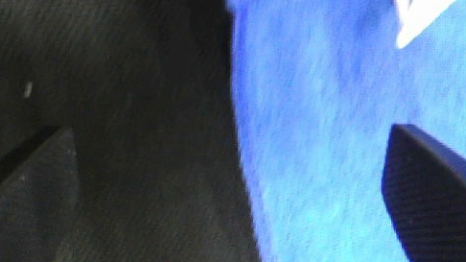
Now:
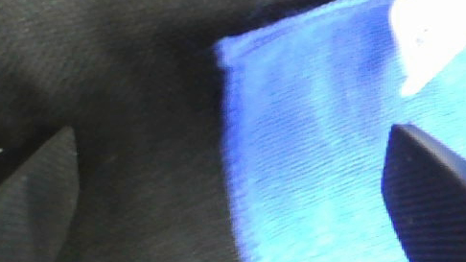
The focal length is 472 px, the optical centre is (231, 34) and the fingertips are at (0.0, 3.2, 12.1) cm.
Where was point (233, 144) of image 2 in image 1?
[239, 88]
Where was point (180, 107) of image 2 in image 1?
[191, 52]
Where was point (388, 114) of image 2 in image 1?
[381, 65]
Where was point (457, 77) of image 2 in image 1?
[449, 33]
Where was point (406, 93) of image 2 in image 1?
[399, 46]
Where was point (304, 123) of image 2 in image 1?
[304, 71]
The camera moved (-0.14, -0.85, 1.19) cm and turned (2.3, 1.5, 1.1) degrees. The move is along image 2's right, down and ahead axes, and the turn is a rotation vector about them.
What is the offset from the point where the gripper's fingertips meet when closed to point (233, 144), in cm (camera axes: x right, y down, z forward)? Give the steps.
In image 1: (239, 88)
Lens distortion: small
Without the rotation = (239, 88) rotated by (-2.3, -1.5, -1.1) degrees = (228, 107)
Disparity in y = 107 − 144 = -37 px
Pixels from centre = 107 − 34 = 73 px
Depth = (focal length × move down − pixels from centre × move ahead) / disparity = (472 × (-0.85) − 73 × 1.19) / (-37) = (-401.2 − 86.87) / (-37) = -488.07 / (-37) = 13.2 cm
Right of the camera = (x − centre x) × depth / focal length = (233 − 231) × 13.2 / 472 = 0.1 cm
Down from the camera = (y − centre y) × depth / focal length = (144 − 34) × 13.2 / 472 = 3.1 cm
Offset = (right, down, depth) − fingertips = (0.1, 3.1, 13.2) − (0.0, 3.2, 12.1) = (0.1, -0.1, 1.1) cm
Between the fingers? maybe
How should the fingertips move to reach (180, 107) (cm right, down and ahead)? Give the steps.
In image 1: (191, 52)
Lens distortion: small
Without the rotation = (191, 52) rotated by (-2.3, -1.5, -1.1) degrees = (179, 72)
Disparity in y = 72 − 107 = -35 px
Pixels from centre = 72 − 34 = 38 px
Depth = (focal length × move down − pixels from centre × move ahead) / disparity = (472 × (-0.85) − 38 × 1.19) / (-35) = (-401.2 − 45.22) / (-35) = -446.42 / (-35) = 12.8 cm
Right of the camera = (x − centre x) × depth / focal length = (180 − 231) × 12.8 / 472 = -1.4 cm
Down from the camera = (y − centre y) × depth / focal length = (107 − 34) × 12.8 / 472 = 2.0 cm
Offset = (right, down, depth) − fingertips = (-1.4, 2.0, 12.8) − (0.0, 3.2, 12.1) = (-1.4, -1.2, 0.7) cm
Between the fingers? maybe
